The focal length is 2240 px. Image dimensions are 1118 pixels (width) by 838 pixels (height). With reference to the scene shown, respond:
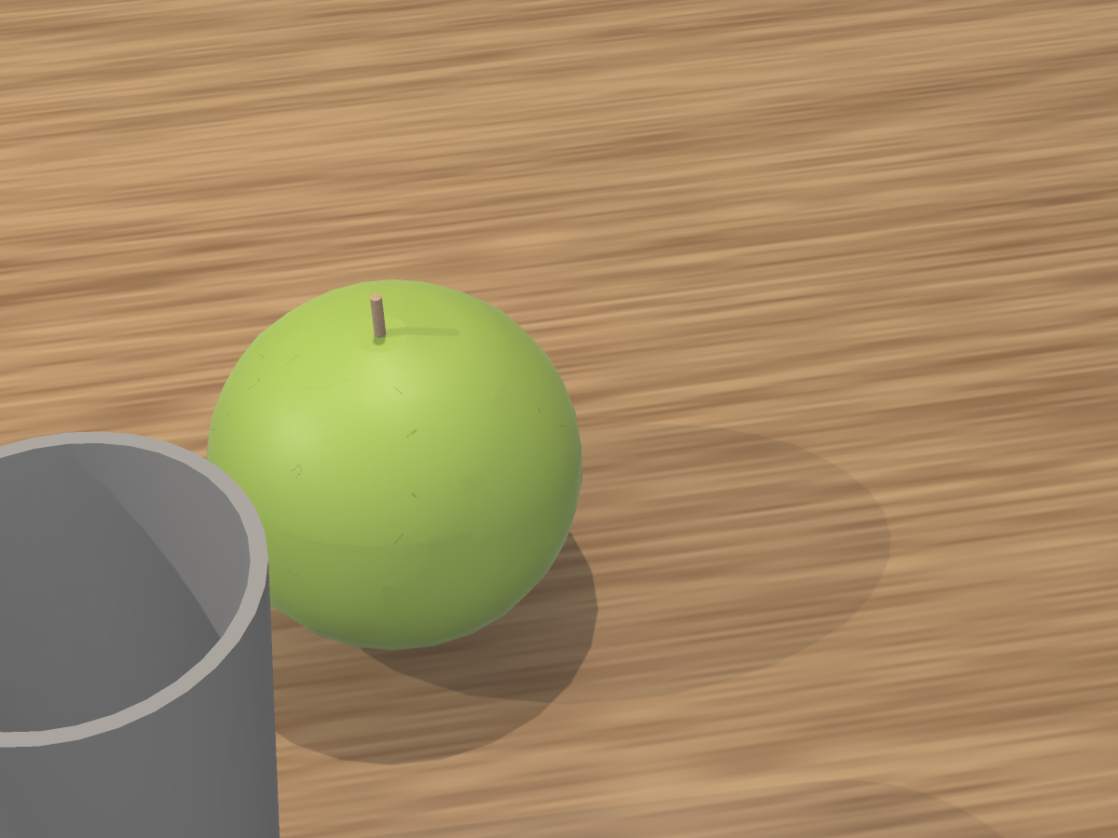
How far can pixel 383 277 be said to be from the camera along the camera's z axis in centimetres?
61.0

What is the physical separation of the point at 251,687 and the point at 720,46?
1.189ft

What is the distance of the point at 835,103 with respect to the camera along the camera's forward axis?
2.171 ft

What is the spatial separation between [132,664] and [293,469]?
56 millimetres

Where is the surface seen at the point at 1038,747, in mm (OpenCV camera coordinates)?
(104, 71, 486)

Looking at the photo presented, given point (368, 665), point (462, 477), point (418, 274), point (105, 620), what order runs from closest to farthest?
point (105, 620) → point (462, 477) → point (368, 665) → point (418, 274)

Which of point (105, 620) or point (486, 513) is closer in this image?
point (105, 620)

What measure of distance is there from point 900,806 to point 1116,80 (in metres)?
0.280

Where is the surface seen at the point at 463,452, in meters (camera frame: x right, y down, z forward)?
(-0.020, 0.007, 0.464)

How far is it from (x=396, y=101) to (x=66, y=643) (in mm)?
284

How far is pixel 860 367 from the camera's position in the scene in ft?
1.893

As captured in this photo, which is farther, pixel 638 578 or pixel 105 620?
pixel 638 578

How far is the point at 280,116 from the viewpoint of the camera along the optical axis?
666mm

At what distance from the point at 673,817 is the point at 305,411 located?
0.381 feet

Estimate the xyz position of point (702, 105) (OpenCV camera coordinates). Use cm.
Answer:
(4.2, -9.3, 66.3)

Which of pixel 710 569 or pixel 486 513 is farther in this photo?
pixel 710 569

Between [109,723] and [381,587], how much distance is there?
0.122m

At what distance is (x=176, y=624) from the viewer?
1.386 ft

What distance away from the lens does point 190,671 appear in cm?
35.9

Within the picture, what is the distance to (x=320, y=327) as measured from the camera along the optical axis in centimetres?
48.0

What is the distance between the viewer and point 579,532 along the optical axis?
53.7 centimetres

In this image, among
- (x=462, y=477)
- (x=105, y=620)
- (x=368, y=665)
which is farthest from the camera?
(x=368, y=665)

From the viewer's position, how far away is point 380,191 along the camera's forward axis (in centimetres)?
63.8
